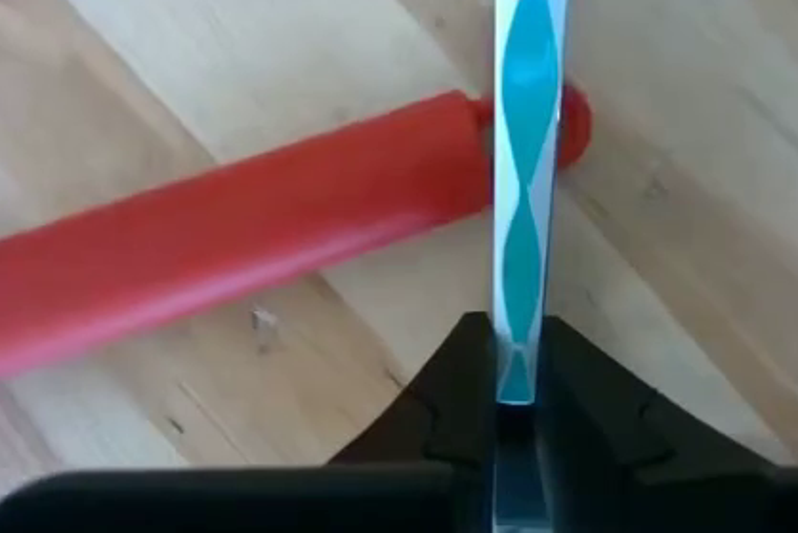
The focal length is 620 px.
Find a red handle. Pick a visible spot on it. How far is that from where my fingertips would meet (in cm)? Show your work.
Where the fingertips would meet: at (513, 341), depth ≈ 11.0 cm
Red handle: at (2, 310), depth ≈ 9.4 cm
Ahead = object depth − fingertip depth = 9.4 − 11.0 = -1.6 cm
Right of the fingertips ≈ -7.9 cm
Down from the fingertips ≈ -0.7 cm
Total distance = √(ahead² + right² + down²) = √((-1.6)² + (-7.9)² + (-0.7)²) = 8.1 cm
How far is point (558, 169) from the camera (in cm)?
11.1
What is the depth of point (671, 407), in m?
0.07
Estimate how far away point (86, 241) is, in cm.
9.8
